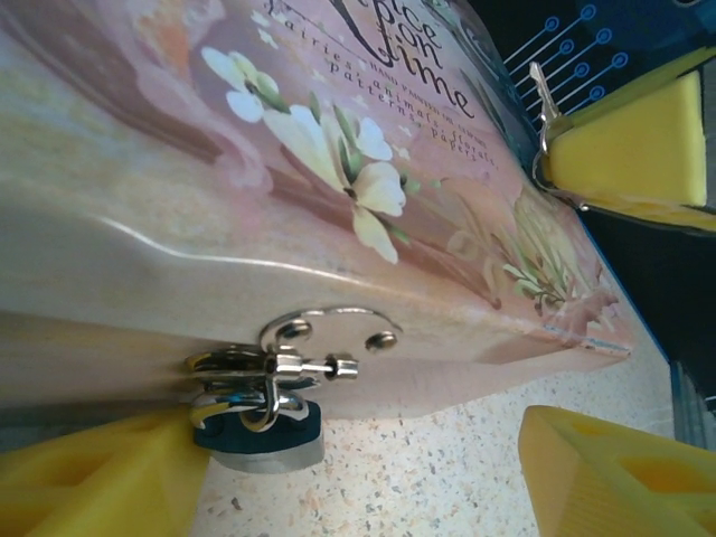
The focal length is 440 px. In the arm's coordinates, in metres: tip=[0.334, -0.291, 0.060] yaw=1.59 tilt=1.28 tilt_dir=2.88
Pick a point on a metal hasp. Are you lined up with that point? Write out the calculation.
Metal hasp: at (250, 416)
Where the gripper would land if it went straight down: (248, 471)
Error right in the picture ≈ -0.028 m
Error up in the picture ≈ -0.005 m (measured in the arm's xy plane; from this camera angle, the point appears above the landing spot)
Picture right, in the arm's axes = (cos(yaw), sin(yaw)) = (cos(1.59), sin(1.59)) = (-0.019, 1.000)
Picture up, in the arm's axes = (-sin(yaw), cos(yaw)) = (-1.000, -0.019)
Move = error right × picture right + error up × picture up = -0.028 × (-0.019, 1.000) + (-0.005) × (-1.000, -0.019) = (0.006, -0.028) m
New position = tip + move = (0.334, -0.291) + (0.006, -0.028) = (0.340, -0.319) m
Length of the move = √(0.006² + (-0.028)²) = 0.029 m
Lined up (within 0.02 m)? 0.029 ≥ 0.02, so no
